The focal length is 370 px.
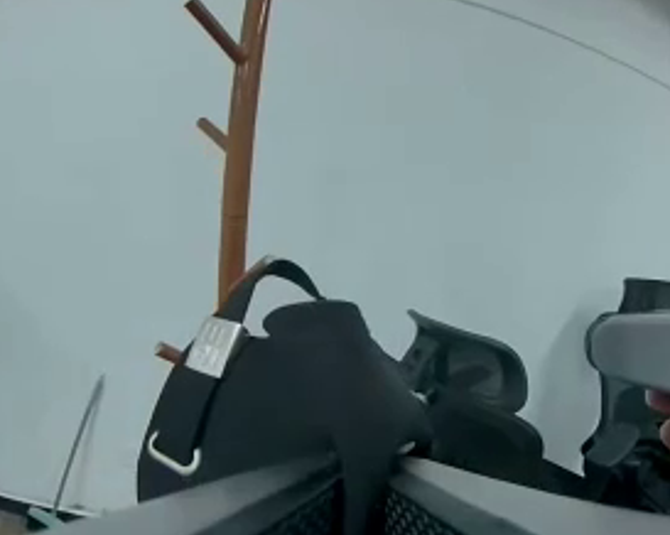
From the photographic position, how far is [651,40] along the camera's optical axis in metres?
1.34

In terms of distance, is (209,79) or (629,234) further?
(629,234)

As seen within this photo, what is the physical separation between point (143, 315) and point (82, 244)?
314 millimetres

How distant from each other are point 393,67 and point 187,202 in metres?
0.83

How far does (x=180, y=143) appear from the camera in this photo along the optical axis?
1.13 metres

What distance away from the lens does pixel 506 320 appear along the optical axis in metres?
1.34

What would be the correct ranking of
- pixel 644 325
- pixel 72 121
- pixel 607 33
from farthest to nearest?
pixel 607 33 → pixel 72 121 → pixel 644 325

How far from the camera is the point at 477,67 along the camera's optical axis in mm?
1233

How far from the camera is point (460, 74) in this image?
4.031 feet

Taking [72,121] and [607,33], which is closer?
[72,121]

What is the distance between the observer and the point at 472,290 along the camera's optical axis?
1.31 m

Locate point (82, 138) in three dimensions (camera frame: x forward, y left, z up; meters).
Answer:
(1.083, 0.841, 0.427)

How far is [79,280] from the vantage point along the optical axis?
3.685 ft

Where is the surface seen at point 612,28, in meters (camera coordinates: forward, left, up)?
(1.300, -1.281, 1.152)

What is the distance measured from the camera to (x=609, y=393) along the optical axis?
1139mm

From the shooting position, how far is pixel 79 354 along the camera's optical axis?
1.14m

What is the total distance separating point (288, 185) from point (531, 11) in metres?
1.25

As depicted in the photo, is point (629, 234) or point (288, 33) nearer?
point (288, 33)

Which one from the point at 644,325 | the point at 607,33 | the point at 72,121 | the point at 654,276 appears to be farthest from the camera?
the point at 654,276

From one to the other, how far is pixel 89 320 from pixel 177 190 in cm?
53.4

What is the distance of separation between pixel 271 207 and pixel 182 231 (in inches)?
11.67

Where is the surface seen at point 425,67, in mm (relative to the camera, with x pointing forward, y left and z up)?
(1211, -315, 720)

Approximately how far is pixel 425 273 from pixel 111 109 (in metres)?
1.21
